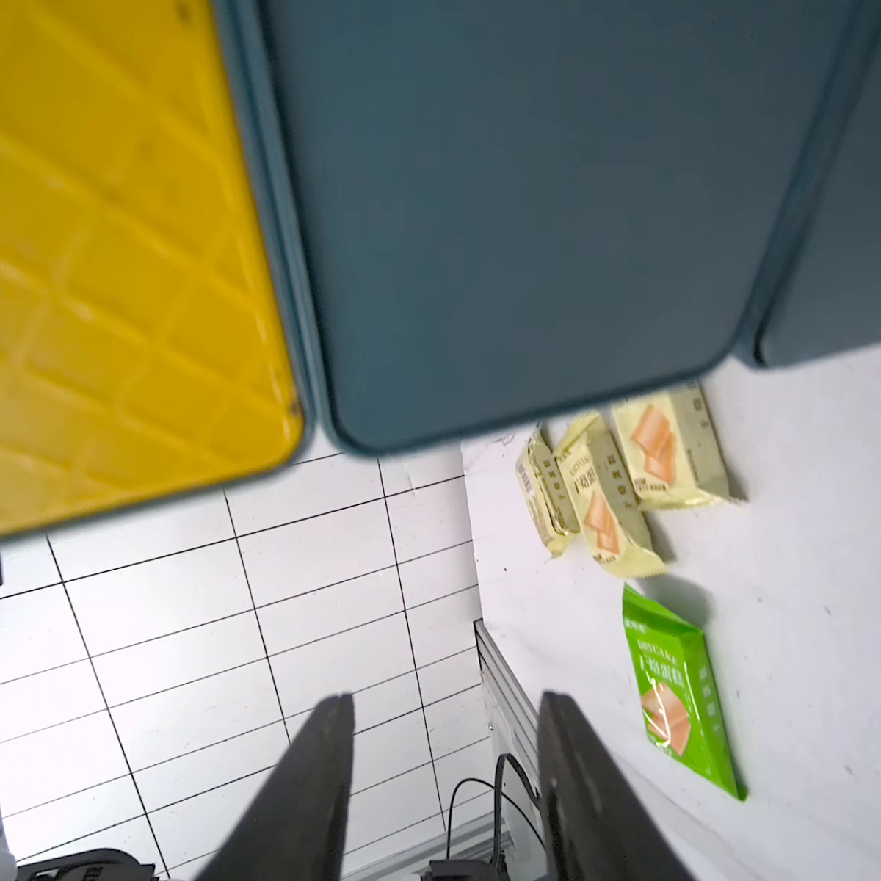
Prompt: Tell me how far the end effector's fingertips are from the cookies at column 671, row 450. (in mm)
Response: approx. 149 mm

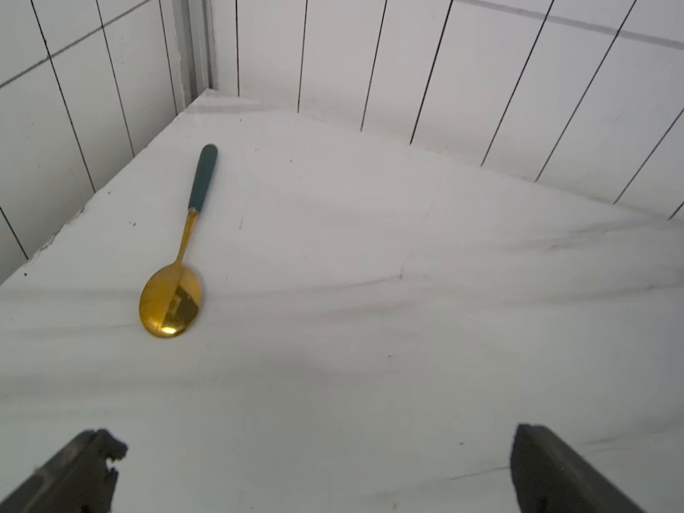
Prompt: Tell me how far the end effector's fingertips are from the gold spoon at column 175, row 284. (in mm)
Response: approx. 208 mm

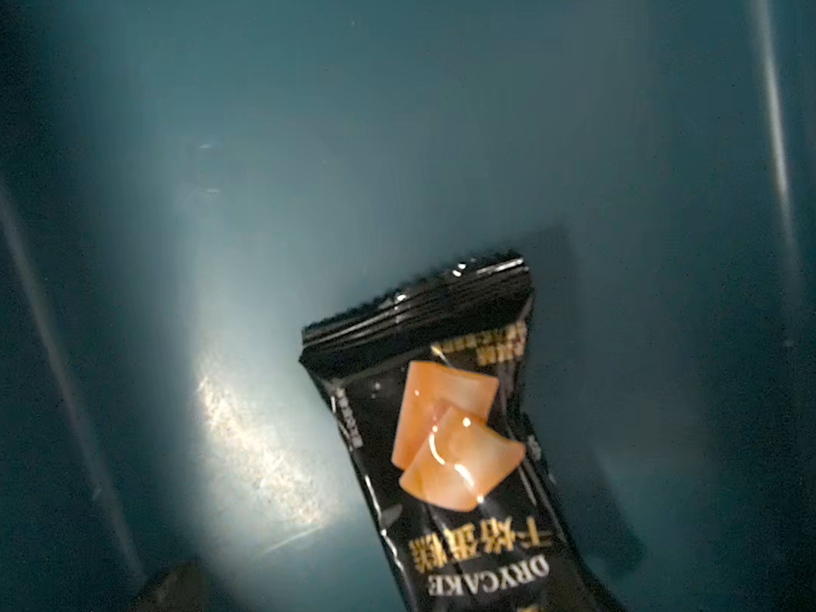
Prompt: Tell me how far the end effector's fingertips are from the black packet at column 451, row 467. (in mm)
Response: approx. 28 mm

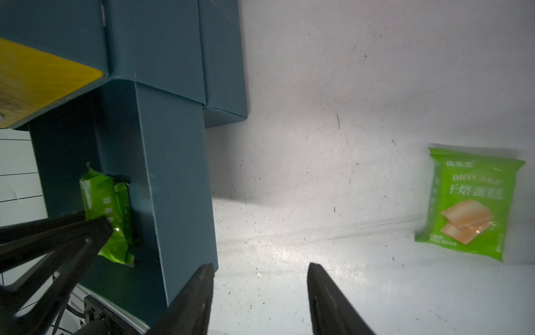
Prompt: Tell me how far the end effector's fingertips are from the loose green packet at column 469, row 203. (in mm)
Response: approx. 167 mm

